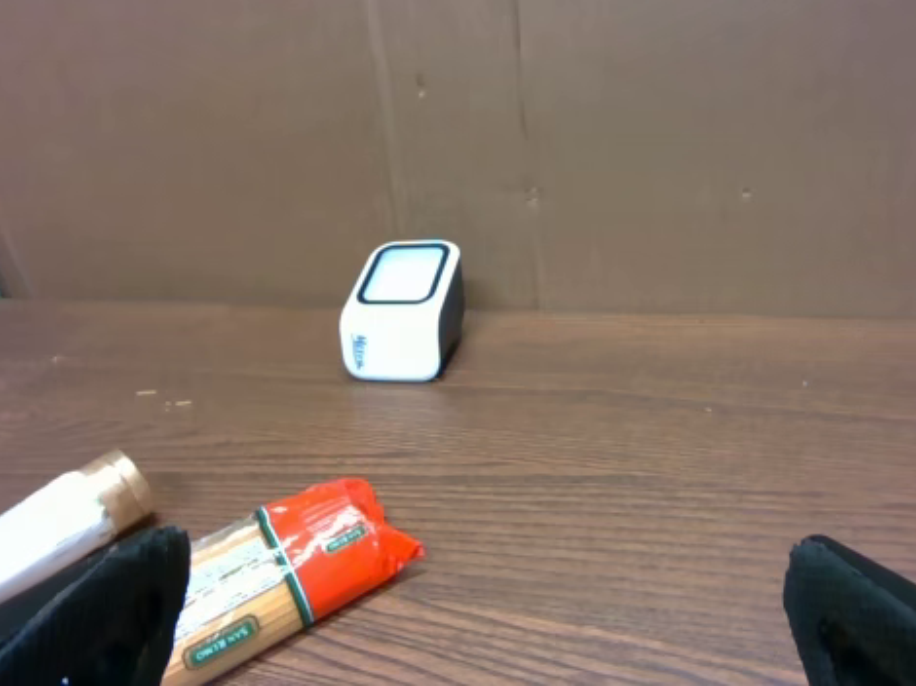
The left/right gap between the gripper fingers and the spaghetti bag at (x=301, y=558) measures 9.5 centimeters to the left.
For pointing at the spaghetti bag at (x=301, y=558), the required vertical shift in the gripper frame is down.
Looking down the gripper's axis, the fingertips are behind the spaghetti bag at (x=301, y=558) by 16.9 centimeters.
